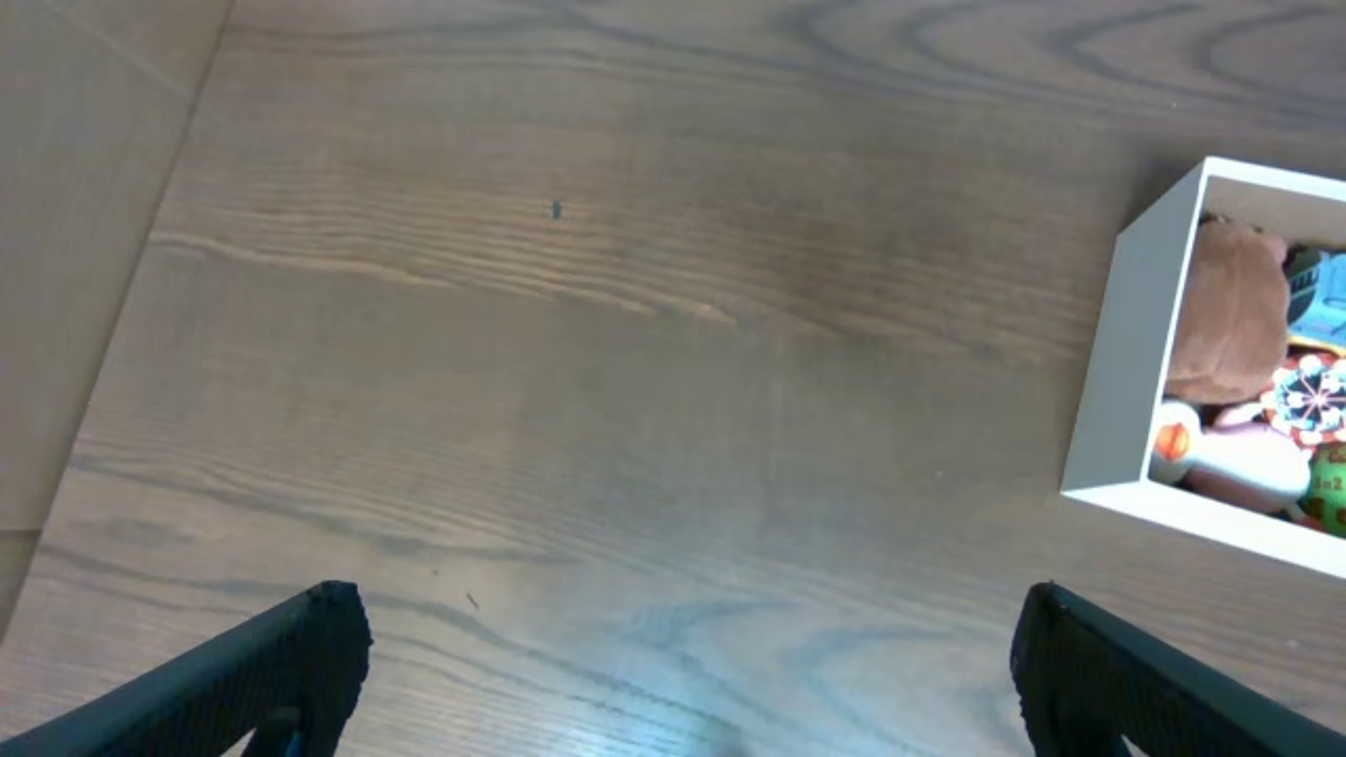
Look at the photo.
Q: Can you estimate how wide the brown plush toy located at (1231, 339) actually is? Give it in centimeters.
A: Roughly 5.4 cm.
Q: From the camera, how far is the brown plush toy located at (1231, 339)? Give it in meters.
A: 0.368 m from the camera.
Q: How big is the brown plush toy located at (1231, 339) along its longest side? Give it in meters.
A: Maybe 0.096 m.
